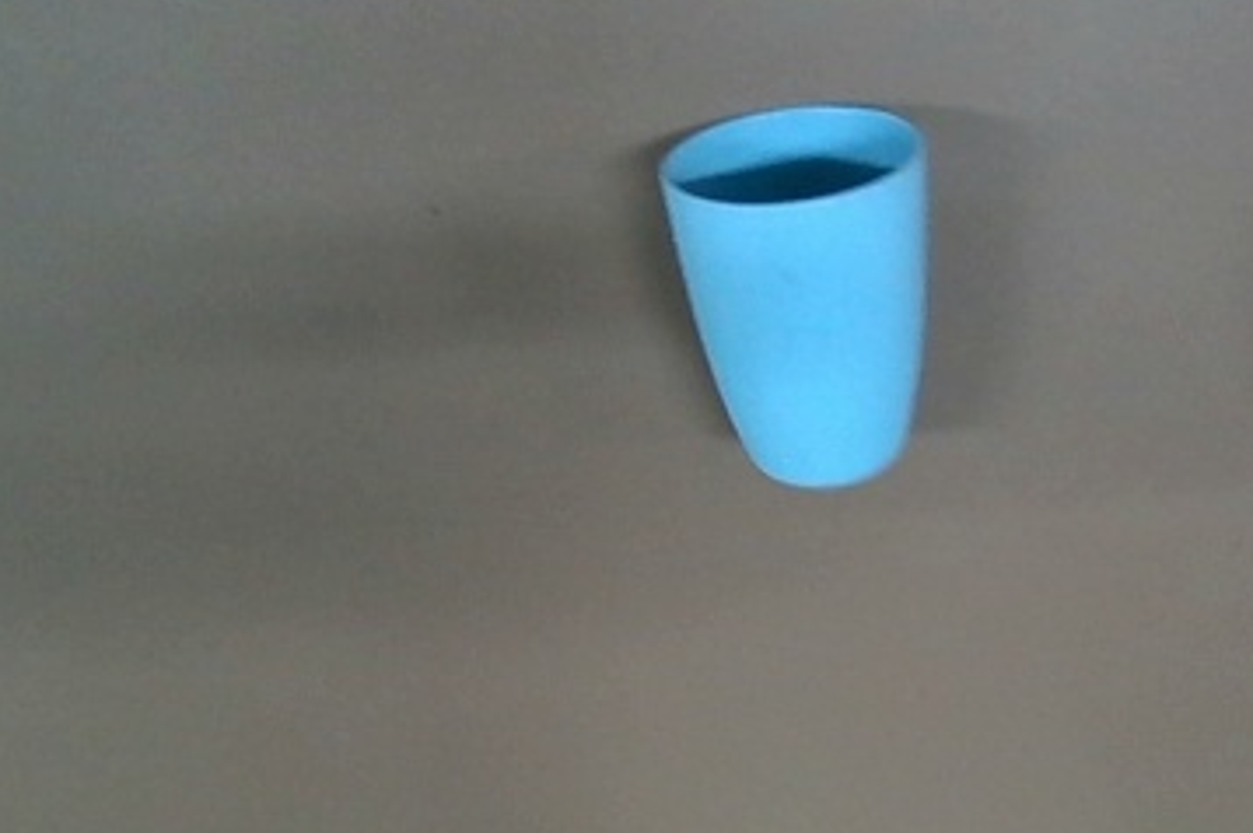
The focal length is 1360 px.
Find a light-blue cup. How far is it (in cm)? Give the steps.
Location: (817, 351)
Edge pixels: (782, 108), (857, 482)
Size in the image = √((857 − 782)² + (482 − 108)²) = 381 px
Real size ≈ 12.1 cm
Depth = focal length × real size / size in the image = 1360 × 12.1 / 381 = 43.2 cm
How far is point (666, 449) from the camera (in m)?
0.487
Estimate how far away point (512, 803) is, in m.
0.565
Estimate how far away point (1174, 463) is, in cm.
48.8
